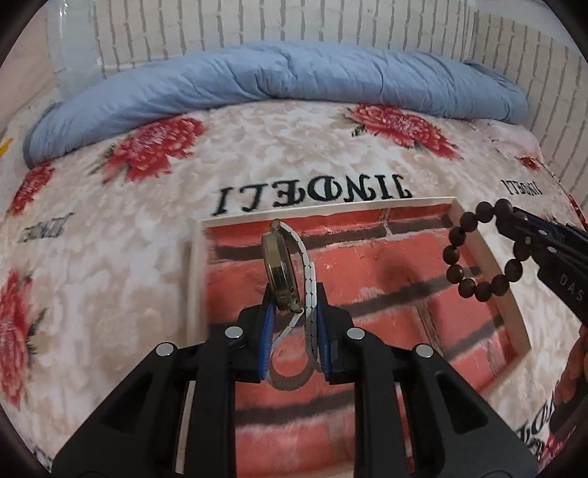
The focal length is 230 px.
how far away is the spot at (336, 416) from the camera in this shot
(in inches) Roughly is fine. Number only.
5
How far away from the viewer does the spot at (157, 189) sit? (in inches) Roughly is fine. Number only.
12
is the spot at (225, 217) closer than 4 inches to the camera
no
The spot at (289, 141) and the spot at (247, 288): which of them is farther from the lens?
spot at (289, 141)
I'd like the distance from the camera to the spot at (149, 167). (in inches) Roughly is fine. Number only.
13
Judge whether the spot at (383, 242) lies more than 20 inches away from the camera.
no
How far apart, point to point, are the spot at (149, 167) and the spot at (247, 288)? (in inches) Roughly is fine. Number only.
12
